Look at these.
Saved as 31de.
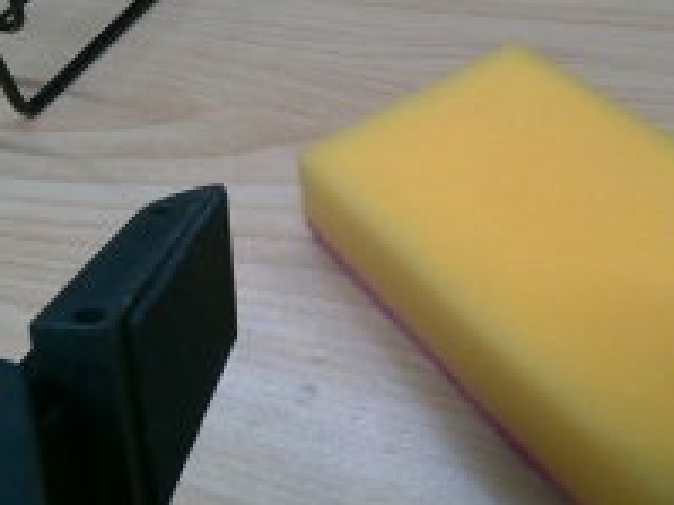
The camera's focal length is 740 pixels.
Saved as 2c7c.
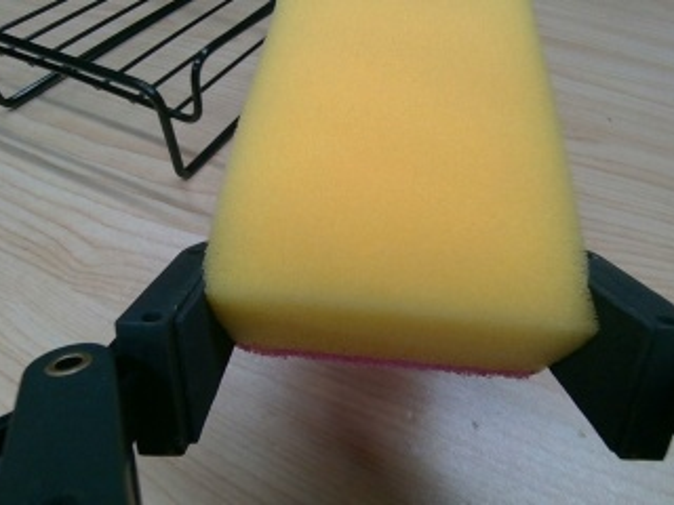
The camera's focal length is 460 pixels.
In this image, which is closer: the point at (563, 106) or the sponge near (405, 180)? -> the sponge near (405, 180)
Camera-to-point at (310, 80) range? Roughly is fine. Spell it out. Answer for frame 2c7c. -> nine centimetres
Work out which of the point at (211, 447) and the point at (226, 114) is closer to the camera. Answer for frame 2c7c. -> the point at (211, 447)
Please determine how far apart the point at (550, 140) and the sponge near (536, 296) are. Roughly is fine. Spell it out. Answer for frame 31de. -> four centimetres
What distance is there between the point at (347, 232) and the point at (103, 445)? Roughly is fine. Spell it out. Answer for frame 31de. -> ten centimetres
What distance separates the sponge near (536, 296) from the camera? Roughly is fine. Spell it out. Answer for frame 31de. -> fourteen centimetres
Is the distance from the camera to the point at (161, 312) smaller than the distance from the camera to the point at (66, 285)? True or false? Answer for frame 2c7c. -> true
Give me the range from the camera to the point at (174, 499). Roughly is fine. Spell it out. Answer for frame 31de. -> fifteen centimetres
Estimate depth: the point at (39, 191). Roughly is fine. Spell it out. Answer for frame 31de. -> twenty-two centimetres
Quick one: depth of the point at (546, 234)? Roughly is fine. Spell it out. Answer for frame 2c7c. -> eight centimetres
